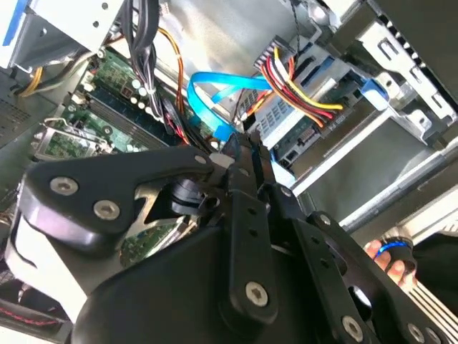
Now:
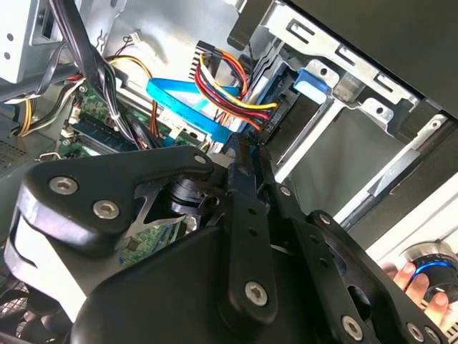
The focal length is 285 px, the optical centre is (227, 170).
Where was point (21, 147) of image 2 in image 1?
[23, 109]
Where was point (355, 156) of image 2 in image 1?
[369, 152]
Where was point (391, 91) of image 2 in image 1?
[441, 107]
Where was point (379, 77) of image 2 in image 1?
[435, 95]
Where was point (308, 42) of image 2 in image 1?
[390, 59]
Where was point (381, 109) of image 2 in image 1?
[423, 119]
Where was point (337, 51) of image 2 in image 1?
[411, 70]
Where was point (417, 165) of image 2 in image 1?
[443, 169]
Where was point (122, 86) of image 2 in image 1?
hidden
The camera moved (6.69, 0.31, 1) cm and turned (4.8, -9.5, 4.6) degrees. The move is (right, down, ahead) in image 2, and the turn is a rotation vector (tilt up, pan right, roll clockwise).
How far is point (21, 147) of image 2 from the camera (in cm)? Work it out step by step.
In image 1: (23, 109)
Lens distortion: small
Without the rotation = (23, 109) rotated by (-4.8, 9.5, -4.6) degrees = (86, 151)
Disparity in x = 86 − 21 = 65 px
Pixels from centre = 86 − 227 = -141 px
Depth = (focal length × move right − pixels from centre × move ahead) ÷ disparity = (285 × 6.69 − (-141) × 1) ÷ 65 = (1906.65 − (-141)) ÷ 65 = 2047.65 ÷ 65 = 31.5 cm
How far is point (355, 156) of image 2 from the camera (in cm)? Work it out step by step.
In image 1: (369, 152)
Lens distortion: small
Without the rotation = (369, 152) rotated by (-4.8, 9.5, -4.6) degrees = (432, 161)
Disparity in x = 432 − 355 = 77 px
Pixels from centre = 432 − 227 = 205 px
Depth = (focal length × move right − pixels from centre × move ahead) ÷ disparity = (285 × 6.69 − 205 × 1) ÷ 77 = (1906.65 − 205) ÷ 77 = 1701.65 ÷ 77 = 22.1 cm
